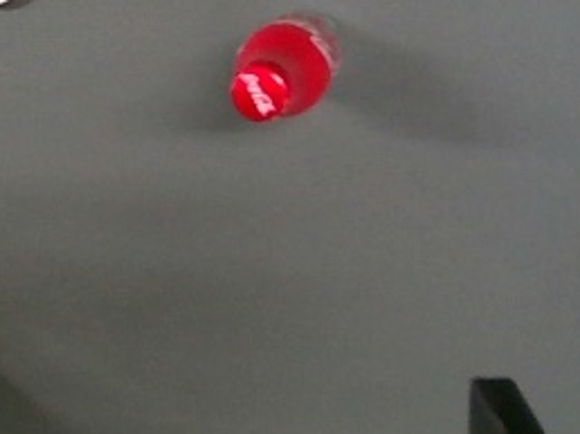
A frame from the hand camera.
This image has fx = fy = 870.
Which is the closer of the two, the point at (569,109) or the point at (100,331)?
the point at (569,109)
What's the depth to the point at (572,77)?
approximately 563 millimeters
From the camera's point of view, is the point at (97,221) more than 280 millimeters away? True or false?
true
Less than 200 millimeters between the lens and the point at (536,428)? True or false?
true
